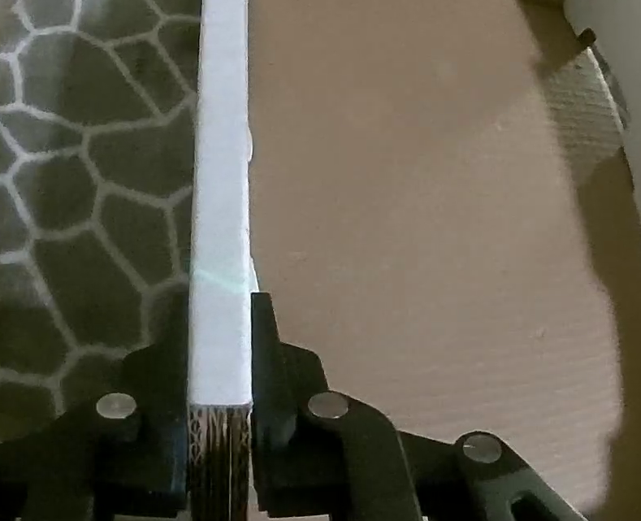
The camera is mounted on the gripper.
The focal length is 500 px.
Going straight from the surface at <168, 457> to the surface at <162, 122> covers 11.4 centimeters.
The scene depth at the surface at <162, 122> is 15.2 centimeters.
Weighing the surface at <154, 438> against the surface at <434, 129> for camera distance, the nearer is the surface at <154, 438>.
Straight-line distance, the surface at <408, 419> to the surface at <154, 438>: 8.5 centimeters.
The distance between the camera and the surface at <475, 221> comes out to 16.2 centimeters.
